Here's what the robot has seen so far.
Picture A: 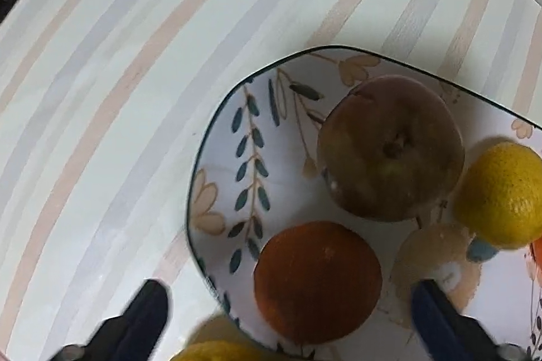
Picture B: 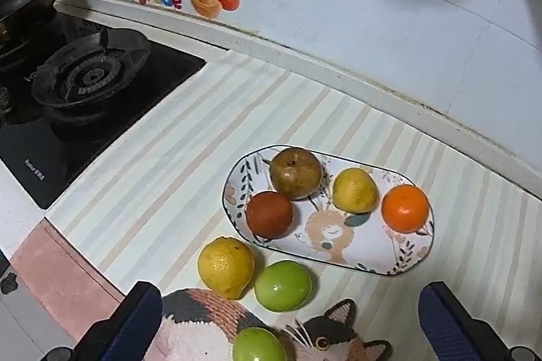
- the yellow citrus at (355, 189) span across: 2.3 inches
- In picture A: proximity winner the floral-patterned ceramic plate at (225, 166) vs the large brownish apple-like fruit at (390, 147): the large brownish apple-like fruit
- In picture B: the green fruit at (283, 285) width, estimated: 2.6 inches
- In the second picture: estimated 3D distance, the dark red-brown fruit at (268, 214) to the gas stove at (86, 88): 16.9 inches
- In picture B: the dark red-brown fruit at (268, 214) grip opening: 2.2 inches
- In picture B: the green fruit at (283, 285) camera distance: 13.6 inches
